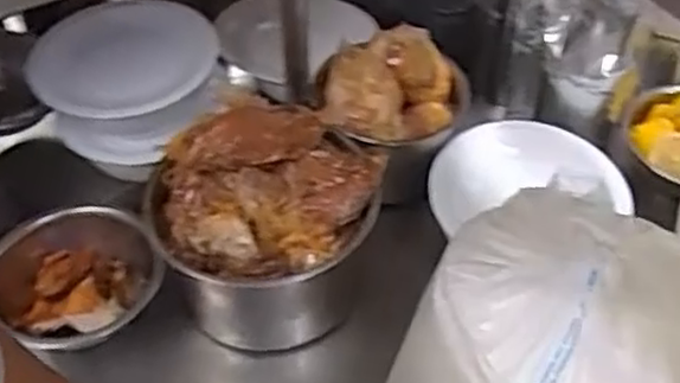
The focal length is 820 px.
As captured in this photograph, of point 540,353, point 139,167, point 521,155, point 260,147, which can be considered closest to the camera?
point 540,353

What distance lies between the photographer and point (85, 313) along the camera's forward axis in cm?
72.5

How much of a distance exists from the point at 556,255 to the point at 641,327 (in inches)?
2.82

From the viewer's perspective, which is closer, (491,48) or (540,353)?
(540,353)

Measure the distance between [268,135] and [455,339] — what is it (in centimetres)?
25.2

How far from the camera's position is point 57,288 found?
29.07 inches

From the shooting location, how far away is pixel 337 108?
0.794 metres

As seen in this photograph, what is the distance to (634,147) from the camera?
85.5 centimetres

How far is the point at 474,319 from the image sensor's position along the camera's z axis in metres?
0.524

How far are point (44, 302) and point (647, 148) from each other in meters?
0.609

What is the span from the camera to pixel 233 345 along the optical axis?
2.448ft

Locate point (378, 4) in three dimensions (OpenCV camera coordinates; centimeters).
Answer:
(5.0, -23.6, 103.0)

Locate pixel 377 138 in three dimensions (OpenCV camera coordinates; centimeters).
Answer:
(3.7, -5.1, 78.8)

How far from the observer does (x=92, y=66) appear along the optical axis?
0.879m

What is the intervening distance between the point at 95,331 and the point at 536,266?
393 millimetres

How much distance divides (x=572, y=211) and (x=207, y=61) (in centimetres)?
45.5

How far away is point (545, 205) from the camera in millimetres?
594

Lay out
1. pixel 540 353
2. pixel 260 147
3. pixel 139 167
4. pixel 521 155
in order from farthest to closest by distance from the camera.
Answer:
pixel 139 167 → pixel 521 155 → pixel 260 147 → pixel 540 353

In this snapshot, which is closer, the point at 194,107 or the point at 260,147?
the point at 260,147

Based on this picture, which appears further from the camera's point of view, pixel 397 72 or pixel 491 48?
pixel 491 48

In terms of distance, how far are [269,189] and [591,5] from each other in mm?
363

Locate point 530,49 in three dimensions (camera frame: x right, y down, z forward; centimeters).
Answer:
(20.8, -15.5, 88.2)

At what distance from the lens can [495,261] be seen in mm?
549
